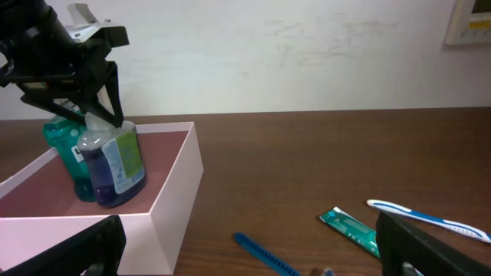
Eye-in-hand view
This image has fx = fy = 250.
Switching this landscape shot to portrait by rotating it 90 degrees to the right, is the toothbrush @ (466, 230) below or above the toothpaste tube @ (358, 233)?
below

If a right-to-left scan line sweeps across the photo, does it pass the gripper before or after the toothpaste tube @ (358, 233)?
after

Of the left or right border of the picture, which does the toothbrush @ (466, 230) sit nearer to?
right

